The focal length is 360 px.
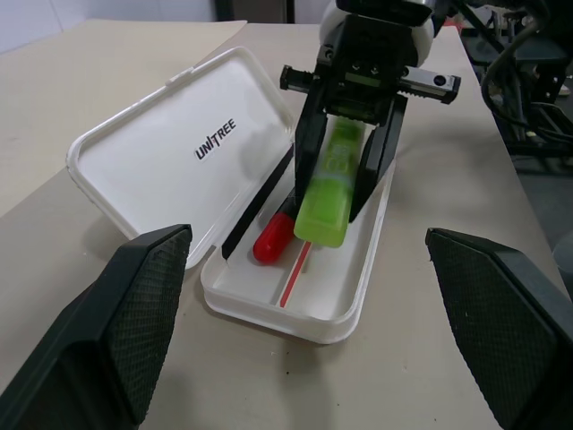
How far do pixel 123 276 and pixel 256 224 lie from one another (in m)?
0.175

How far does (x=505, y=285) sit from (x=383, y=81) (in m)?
0.146

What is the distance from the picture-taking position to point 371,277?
0.198 metres

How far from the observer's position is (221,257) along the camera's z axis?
21.1cm

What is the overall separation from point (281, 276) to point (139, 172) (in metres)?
0.098

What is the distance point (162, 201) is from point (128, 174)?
0.073 ft

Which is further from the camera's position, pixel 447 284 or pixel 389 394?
pixel 389 394

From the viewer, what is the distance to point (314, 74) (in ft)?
0.660

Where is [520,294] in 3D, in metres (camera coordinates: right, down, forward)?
(0.043, 0.014, 0.065)

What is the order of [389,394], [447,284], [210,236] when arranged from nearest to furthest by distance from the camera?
[447,284] → [389,394] → [210,236]

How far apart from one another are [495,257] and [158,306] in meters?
0.073

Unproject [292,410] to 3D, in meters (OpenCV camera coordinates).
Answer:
(0.003, 0.083, 0.151)

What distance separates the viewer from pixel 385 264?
204 mm

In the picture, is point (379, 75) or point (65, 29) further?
point (65, 29)

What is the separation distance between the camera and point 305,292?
19.3cm

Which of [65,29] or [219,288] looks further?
[65,29]

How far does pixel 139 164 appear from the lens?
192 millimetres

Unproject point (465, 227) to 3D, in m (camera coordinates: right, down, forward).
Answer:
(0.118, 0.007, 0.232)

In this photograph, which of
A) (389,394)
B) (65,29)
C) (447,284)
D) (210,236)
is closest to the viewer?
(447,284)

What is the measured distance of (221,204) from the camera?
0.217 m

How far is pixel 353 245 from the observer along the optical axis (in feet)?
0.705

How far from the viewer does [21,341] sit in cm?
18.3
